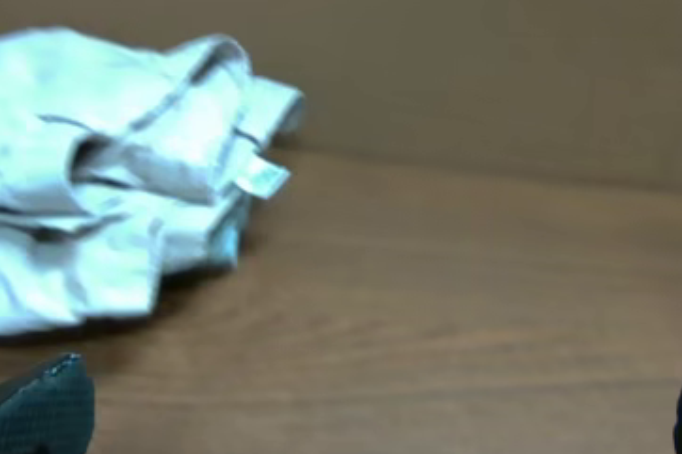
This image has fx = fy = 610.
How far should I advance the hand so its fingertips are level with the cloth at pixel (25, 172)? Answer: Around 21.9 centimeters to go.
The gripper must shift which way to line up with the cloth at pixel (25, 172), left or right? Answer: Going by the photo, left.
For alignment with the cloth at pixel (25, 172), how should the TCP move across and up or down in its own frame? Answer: Shift 19.4 centimeters left and 6.9 centimeters down.
